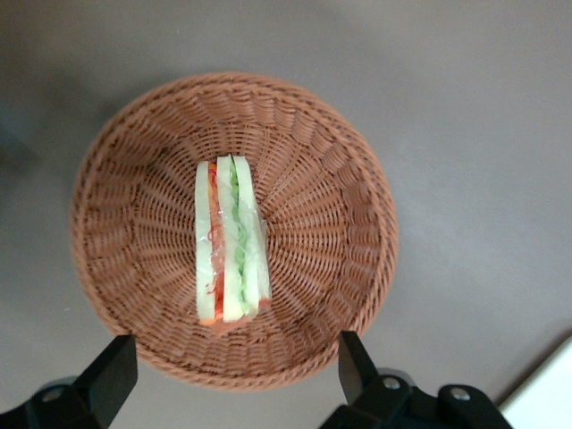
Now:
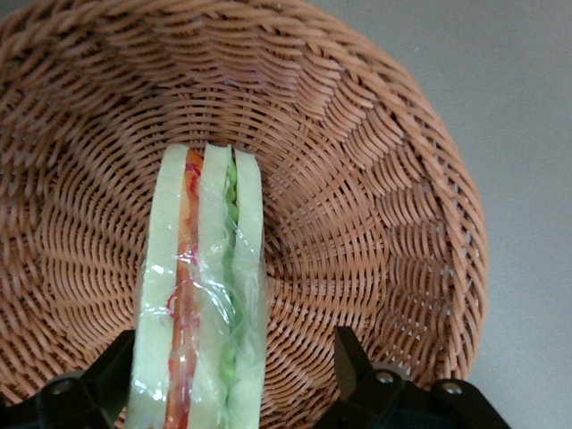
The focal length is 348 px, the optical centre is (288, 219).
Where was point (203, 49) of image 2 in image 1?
[200, 109]
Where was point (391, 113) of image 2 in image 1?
[305, 111]
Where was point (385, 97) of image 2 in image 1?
[298, 105]
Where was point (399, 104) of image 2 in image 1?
[306, 106]
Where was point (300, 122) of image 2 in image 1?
[264, 131]
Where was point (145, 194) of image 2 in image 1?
[189, 200]
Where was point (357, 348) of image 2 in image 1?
on the gripper
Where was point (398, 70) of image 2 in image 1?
[300, 89]
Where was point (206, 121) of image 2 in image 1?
[212, 147]
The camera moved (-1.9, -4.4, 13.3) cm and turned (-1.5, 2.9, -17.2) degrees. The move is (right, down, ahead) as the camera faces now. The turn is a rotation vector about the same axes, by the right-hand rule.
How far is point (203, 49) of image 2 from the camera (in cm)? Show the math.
Same point in image 1: (200, 109)
Lens distortion: small
With the camera's turn undone = (200, 109) rotated by (1.5, -2.9, 17.2) degrees = (219, 73)
Disparity in y = 73 - 49 = 24 px
Pixels from centre = 73 - 219 = -146 px
Depth = (focal length * move down - pixels from centre * move ahead) / disparity = (348 * (-4.4) - (-146) * 13.3) / 24 = (-1531.2 - (-1941.8)) / 24 = 410.6 / 24 = 17.1 cm
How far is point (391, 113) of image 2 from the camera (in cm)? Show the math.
Same point in image 1: (305, 111)
Lens distortion: small
With the camera's turn undone = (305, 111) rotated by (1.5, -2.9, 17.2) degrees = (320, 109)
Disparity in x = 320 - 391 = -71 px
Pixels from centre = 320 - 288 = 32 px
Depth = (focal length * move right - pixels from centre * move ahead) / disparity = (348 * (-1.9) - 32 * 13.3) / (-71) = (-661.2 - 425.6) / (-71) = -1086.8 / (-71) = 15.3 cm
